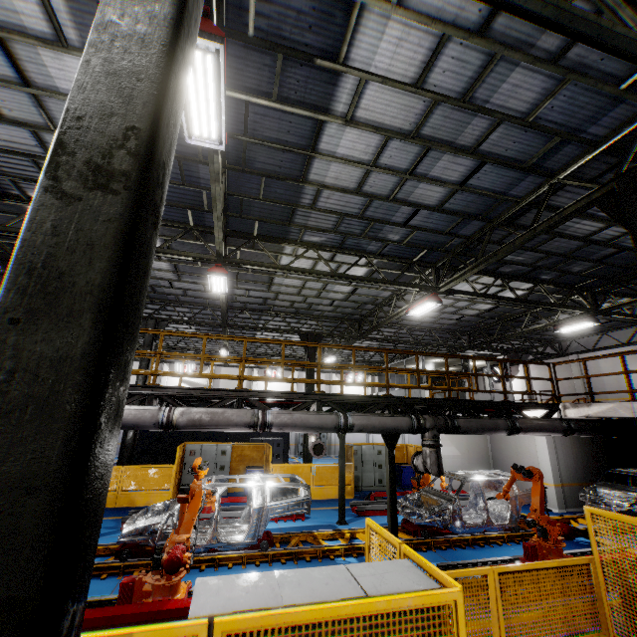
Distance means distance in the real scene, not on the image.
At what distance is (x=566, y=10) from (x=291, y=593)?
6688 millimetres

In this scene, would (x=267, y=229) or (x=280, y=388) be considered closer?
(x=267, y=229)

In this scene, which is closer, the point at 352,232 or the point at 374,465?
the point at 352,232

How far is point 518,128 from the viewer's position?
6.36m

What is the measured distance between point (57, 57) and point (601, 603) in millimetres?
12482

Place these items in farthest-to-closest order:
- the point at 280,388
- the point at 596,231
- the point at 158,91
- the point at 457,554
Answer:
the point at 280,388 → the point at 596,231 → the point at 457,554 → the point at 158,91

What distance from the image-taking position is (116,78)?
5.57 feet

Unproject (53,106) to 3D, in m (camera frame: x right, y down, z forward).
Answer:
(-5.11, -4.09, 6.13)

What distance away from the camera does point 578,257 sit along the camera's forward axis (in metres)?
11.2

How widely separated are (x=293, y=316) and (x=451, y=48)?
14072mm

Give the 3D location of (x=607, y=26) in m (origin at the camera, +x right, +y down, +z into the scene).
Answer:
(3.48, -3.52, 3.84)

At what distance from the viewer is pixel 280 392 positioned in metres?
8.08

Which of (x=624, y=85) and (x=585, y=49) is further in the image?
(x=624, y=85)

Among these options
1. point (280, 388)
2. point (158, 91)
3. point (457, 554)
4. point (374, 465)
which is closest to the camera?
point (158, 91)

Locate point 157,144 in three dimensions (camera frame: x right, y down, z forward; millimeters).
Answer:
(-867, -937, 1719)

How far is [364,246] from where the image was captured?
35.6 feet

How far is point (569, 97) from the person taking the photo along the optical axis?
571 centimetres

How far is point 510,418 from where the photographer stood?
29.8 ft

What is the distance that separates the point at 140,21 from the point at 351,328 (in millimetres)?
17204

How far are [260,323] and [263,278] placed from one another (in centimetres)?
707

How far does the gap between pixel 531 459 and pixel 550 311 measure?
24.6ft

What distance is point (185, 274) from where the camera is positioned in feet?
43.3

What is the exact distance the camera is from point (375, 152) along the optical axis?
277 inches
